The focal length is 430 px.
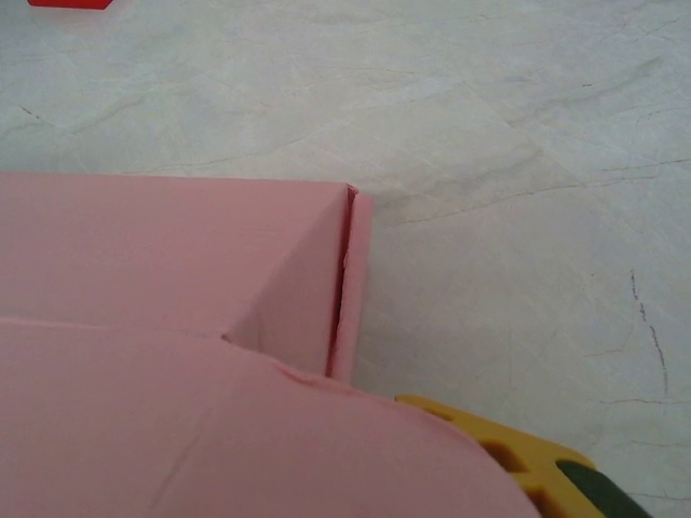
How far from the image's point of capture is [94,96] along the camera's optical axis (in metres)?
0.247

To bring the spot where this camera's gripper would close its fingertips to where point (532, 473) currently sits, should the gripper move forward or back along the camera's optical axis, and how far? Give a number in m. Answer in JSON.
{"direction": "back", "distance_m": 0.033}

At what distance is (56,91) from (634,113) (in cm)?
31.8

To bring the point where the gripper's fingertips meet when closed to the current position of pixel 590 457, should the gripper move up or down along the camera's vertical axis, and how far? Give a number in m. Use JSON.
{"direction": "down", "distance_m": 0.025}

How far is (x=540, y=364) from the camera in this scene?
0.470 ft

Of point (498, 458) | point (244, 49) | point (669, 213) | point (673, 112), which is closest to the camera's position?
point (498, 458)

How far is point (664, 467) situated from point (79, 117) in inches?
11.97

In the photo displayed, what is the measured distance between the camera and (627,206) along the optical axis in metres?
0.174

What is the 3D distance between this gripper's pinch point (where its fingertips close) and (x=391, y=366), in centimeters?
5.7

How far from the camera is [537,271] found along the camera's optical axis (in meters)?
0.162

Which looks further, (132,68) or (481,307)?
(132,68)

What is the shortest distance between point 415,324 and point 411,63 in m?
0.157

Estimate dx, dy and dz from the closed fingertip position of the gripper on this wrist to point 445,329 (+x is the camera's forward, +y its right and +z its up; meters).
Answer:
(0.060, 0.036, 0.010)

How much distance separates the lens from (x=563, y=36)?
0.237 meters

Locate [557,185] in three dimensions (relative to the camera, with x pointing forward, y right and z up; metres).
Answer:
(0.183, 0.094, 0.033)

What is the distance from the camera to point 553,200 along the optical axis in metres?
0.179

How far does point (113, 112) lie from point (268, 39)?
0.102 m

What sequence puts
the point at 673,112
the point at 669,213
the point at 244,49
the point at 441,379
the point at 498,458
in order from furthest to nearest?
the point at 244,49 > the point at 673,112 > the point at 669,213 > the point at 441,379 > the point at 498,458

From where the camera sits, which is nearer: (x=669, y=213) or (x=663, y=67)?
(x=669, y=213)

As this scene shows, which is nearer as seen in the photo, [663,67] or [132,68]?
[663,67]

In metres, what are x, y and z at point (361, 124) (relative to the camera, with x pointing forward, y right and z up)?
(0.213, 0.010, 0.068)

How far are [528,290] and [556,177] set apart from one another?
0.197ft

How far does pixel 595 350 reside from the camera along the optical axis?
144 mm

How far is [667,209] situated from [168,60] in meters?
0.274

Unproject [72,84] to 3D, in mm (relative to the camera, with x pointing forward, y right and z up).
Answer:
(255, -163, 107)

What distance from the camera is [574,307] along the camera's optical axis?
0.153 meters

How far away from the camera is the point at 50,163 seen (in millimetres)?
219
